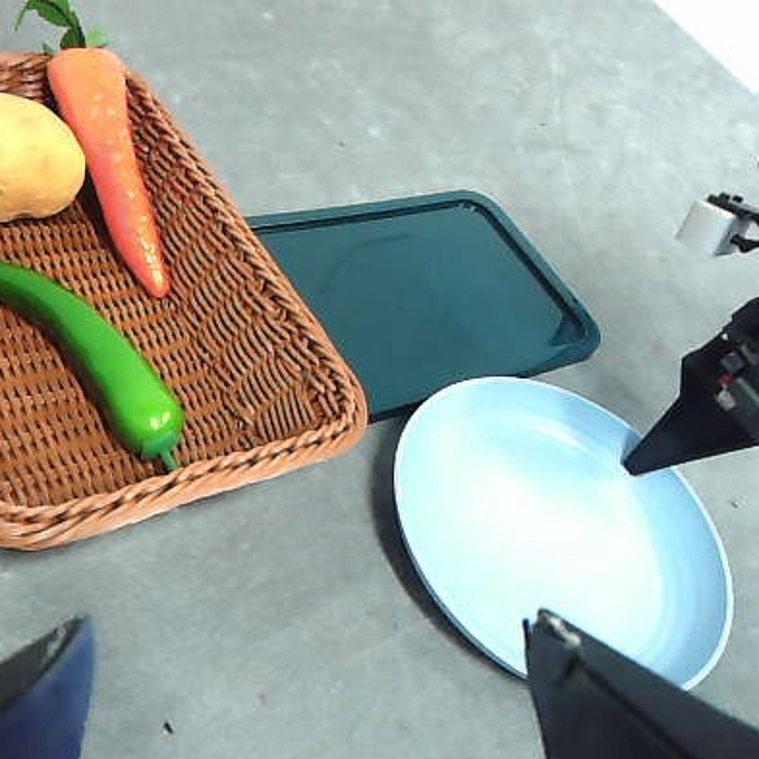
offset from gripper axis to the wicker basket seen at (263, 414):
left by 2.5 cm, then down by 5.8 cm
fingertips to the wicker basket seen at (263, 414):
31.2 cm
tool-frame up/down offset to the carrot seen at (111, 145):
up by 6.7 cm
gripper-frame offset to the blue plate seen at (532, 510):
right by 12.1 cm, then down by 12.3 cm, then forward by 33.4 cm
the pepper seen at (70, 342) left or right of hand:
left
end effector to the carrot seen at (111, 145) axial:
37.6 cm
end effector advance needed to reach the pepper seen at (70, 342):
28.8 cm
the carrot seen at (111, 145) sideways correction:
left by 10.6 cm
